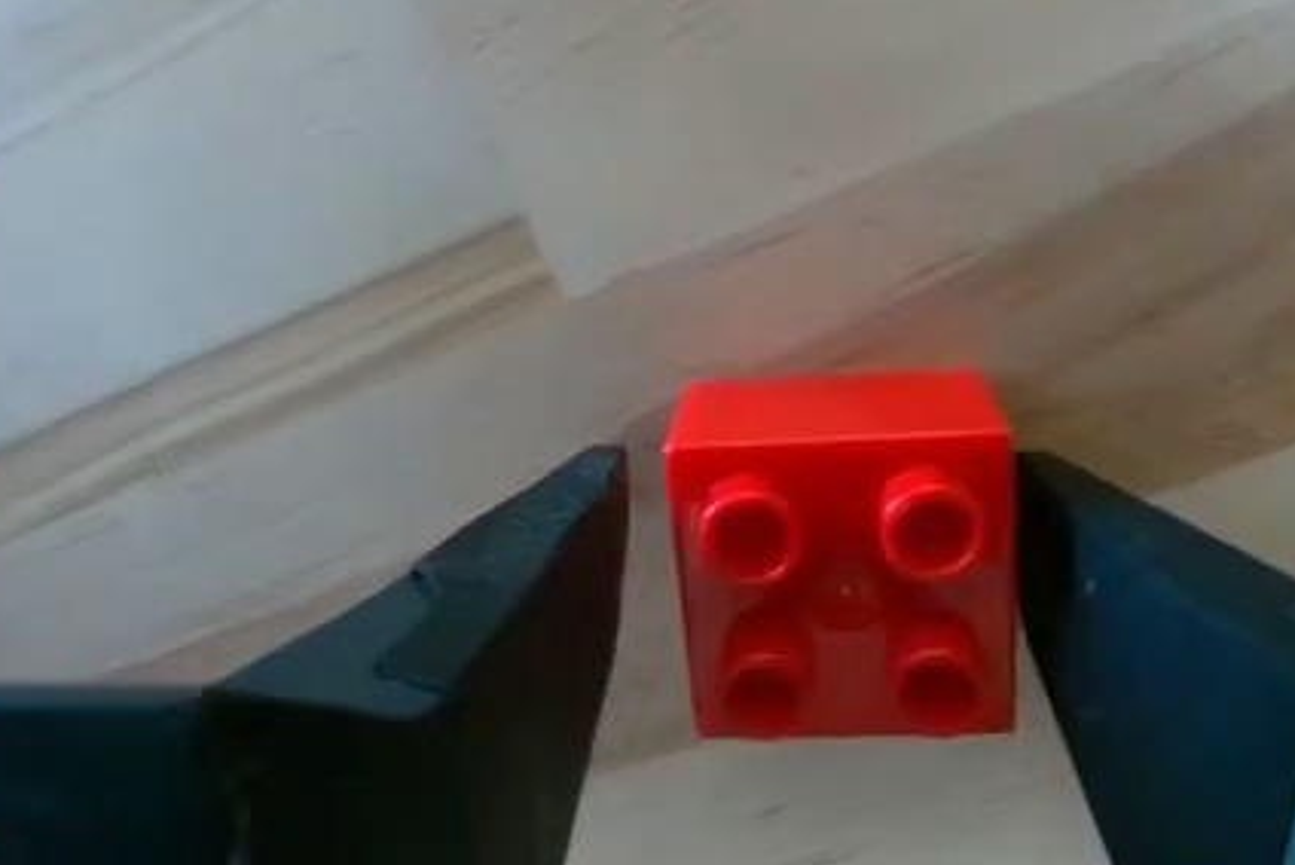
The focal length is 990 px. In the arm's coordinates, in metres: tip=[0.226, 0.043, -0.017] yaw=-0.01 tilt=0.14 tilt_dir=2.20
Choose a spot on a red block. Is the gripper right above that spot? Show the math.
Red block: pixel (844, 505)
Spot straight below the gripper: (837, 500)
Error right in the picture ≈ 0.001 m
Error up in the picture ≈ 0.008 m
Picture right, in the arm's axes = (cos(yaw), sin(yaw)) = (cos(-0.01), sin(-0.01)) = (1.000, -0.010)
Picture up, in the arm's axes = (-sin(yaw), cos(yaw)) = (0.010, 1.000)
Move = error right × picture right + error up × picture up = 0.001 × (1.000, -0.010) + 0.008 × (0.010, 1.000) = (0.001, 0.008) m
Target = tip + move = (0.226, 0.043) + (0.001, 0.008) = (0.227, 0.051) m
Distance to move = √(0.001² + 0.008²) = 0.008 m
Lined up (within 0.02 m)? 0.008 < 0.02, so yes
